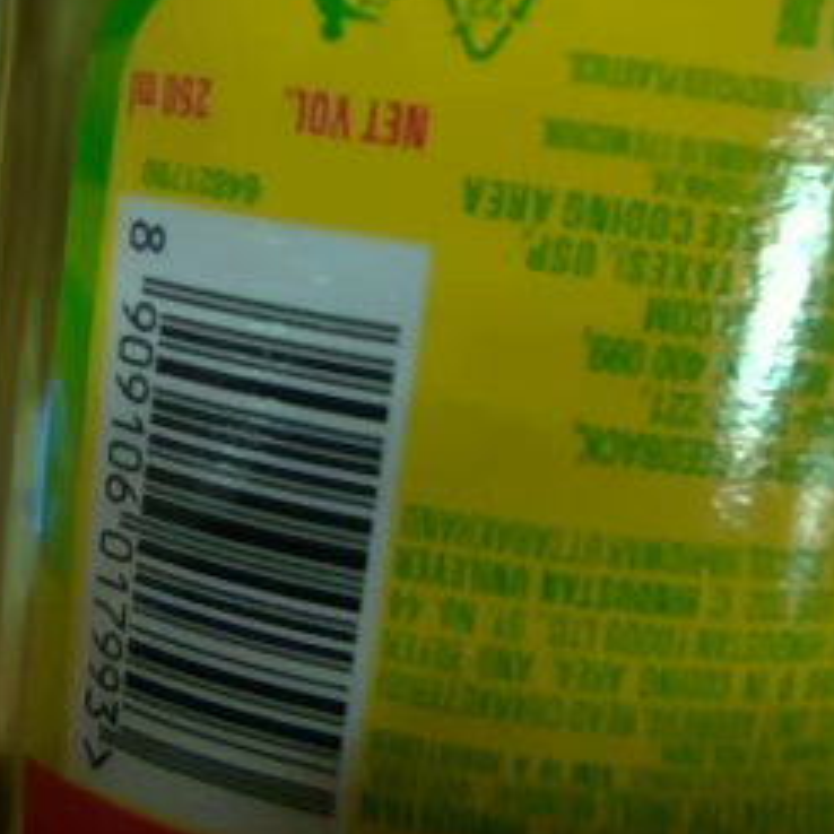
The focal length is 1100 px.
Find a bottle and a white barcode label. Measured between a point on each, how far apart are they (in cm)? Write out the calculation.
Bottle: pixel (550, 49), depth ≈ 5.1 cm
White barcode label: pixel (266, 310), depth ≈ 5.4 cm
Gap across the image ≈ 1.8 cm
Depth gap = 5.4 − 5.1 = 0.3 cm
Distance = √(gap across the image² + depth gap²) = √(1.8² + 0.3²) = 1.8 cm
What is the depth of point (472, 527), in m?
0.054
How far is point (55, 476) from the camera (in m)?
0.061
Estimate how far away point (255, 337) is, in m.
0.055
